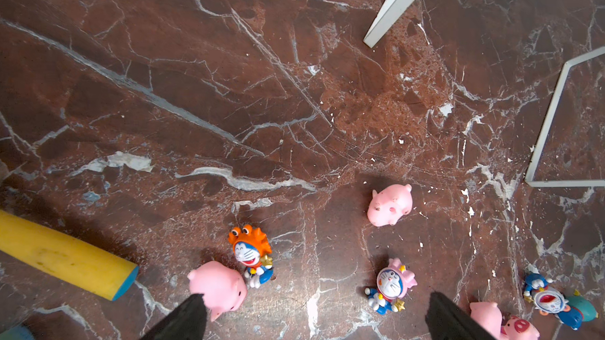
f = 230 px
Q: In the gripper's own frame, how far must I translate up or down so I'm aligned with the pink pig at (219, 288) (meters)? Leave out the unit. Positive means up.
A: -0.07
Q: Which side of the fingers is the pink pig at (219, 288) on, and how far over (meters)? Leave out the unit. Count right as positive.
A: -0.08
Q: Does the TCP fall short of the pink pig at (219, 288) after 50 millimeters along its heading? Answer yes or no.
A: yes
